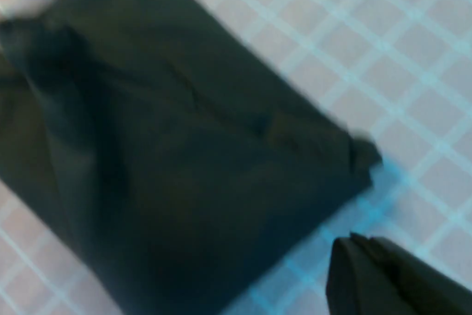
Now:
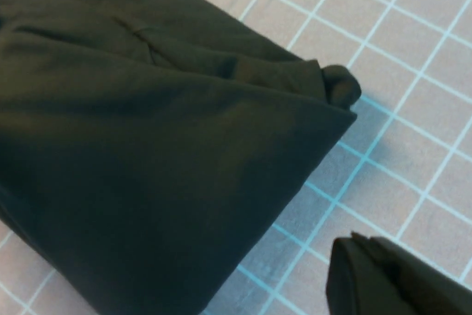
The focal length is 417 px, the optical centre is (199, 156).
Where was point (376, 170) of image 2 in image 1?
[381, 226]
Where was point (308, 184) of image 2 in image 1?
[318, 229]
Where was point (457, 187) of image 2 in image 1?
[449, 253]
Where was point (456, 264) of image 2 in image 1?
hidden
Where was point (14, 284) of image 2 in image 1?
[51, 276]
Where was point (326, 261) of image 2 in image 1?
[323, 298]
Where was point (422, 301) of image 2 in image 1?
on the gripper
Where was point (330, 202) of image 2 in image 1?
hidden
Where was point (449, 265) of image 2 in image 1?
hidden
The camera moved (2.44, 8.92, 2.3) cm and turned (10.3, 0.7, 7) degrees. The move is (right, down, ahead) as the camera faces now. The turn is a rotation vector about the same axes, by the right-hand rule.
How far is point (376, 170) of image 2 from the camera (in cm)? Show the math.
In image 1: (381, 226)
Lens distortion: small
Without the rotation = (381, 226) rotated by (-10.3, -0.7, -7) degrees = (395, 282)
Shift in y = 282 − 170 = 112 px
Pixels from centre = 282 − 156 = 126 px
Depth = (focal length × move down − pixels from centre × move ahead) ÷ shift = (417 × 8.92 − 126 × 2.3) ÷ 112 = (3719.64 − 289.8) ÷ 112 = 3429.84 ÷ 112 = 30.6 cm
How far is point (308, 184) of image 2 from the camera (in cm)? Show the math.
In image 1: (318, 229)
Lens distortion: small
Without the rotation = (318, 229) rotated by (-10.3, -0.7, -7) degrees = (331, 293)
Shift in y = 293 − 184 = 109 px
Pixels from centre = 293 − 156 = 137 px
Depth = (focal length × move down − pixels from centre × move ahead) ÷ shift = (417 × 8.92 − 137 × 2.3) ÷ 109 = (3719.64 − 315.1) ÷ 109 = 3404.54 ÷ 109 = 31.2 cm
